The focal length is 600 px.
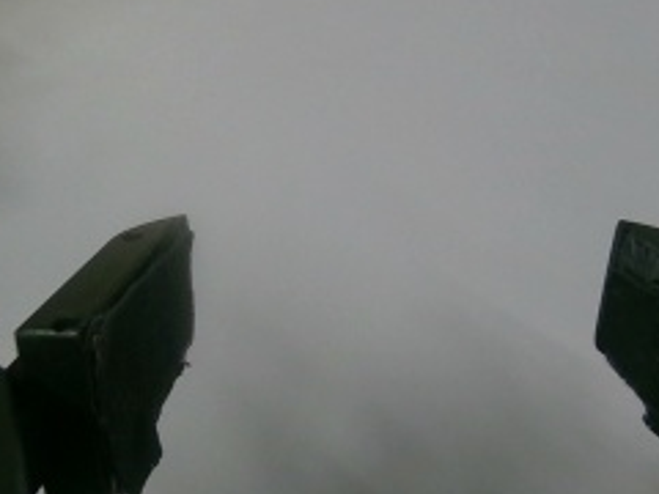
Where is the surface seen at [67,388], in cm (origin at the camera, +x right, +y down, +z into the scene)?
(-2.9, 1.6, 6.7)

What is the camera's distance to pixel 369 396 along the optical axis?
0.17m

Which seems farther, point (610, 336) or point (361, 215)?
point (361, 215)

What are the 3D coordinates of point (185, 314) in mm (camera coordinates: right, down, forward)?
(-22, 10, 93)

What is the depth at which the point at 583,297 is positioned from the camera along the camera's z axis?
184mm

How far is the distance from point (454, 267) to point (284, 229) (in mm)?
58

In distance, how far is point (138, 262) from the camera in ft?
0.27

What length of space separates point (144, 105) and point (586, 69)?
189 millimetres

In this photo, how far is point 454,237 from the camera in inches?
7.85

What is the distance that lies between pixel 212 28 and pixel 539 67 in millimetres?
149

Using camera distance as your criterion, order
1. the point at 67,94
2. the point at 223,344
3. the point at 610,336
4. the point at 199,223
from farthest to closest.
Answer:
1. the point at 67,94
2. the point at 199,223
3. the point at 223,344
4. the point at 610,336

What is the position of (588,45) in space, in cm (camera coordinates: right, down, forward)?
(11.8, -9.2, 26.7)

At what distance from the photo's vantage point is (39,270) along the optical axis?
192 millimetres

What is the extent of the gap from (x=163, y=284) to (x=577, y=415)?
12.5 cm

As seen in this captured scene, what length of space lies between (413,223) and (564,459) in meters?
0.09

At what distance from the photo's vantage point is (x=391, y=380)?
168 millimetres

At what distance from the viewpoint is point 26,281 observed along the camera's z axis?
19.0 cm

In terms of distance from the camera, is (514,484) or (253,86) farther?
(253,86)

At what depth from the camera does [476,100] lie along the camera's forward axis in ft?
0.80

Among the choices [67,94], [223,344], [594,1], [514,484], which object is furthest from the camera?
[594,1]

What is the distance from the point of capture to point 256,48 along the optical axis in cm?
26.7

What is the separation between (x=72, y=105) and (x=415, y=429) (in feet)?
0.61

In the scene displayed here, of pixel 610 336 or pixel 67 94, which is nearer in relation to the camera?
pixel 610 336
